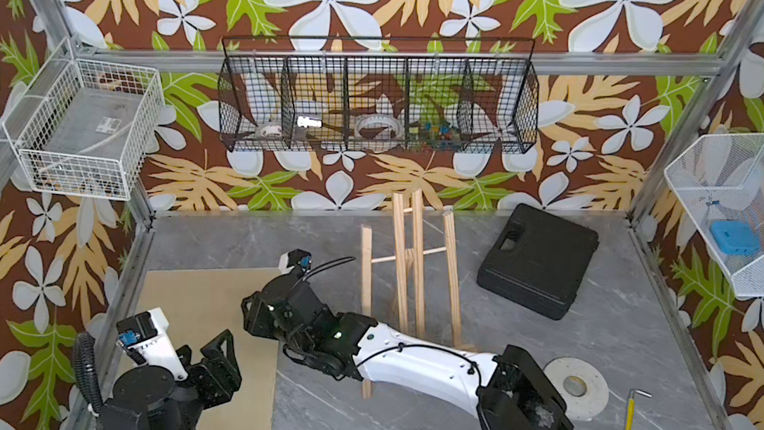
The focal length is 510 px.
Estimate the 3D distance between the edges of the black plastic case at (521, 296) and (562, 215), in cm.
24.6
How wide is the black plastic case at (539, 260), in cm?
20.0
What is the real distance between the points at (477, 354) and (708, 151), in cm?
78.2
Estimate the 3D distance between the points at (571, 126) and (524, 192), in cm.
19.2
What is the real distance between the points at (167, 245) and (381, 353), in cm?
74.2
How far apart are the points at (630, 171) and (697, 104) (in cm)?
19.9
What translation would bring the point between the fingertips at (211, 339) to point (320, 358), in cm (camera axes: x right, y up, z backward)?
15.1, -2.2, 2.1
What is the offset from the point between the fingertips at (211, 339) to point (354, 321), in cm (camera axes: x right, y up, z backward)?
19.6, 2.6, 0.7
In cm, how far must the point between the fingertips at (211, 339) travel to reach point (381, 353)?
24.1
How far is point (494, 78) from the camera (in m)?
0.952
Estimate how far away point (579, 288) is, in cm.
108.7
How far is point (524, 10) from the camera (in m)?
0.894
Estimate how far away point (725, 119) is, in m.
0.980
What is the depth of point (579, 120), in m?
1.071
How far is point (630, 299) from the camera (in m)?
1.078
